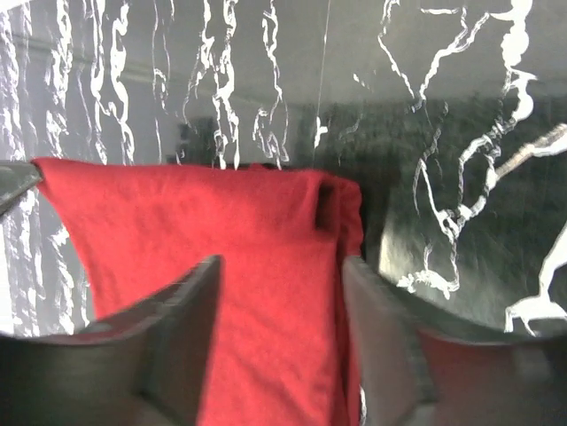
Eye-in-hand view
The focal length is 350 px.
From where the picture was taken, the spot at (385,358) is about 8.9 centimeters away.
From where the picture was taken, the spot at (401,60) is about 17.7 centimeters away.
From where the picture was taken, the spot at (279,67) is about 21.9 centimeters away.
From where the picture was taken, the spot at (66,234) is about 42.8 centimeters away.
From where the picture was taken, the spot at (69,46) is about 36.6 centimeters away.
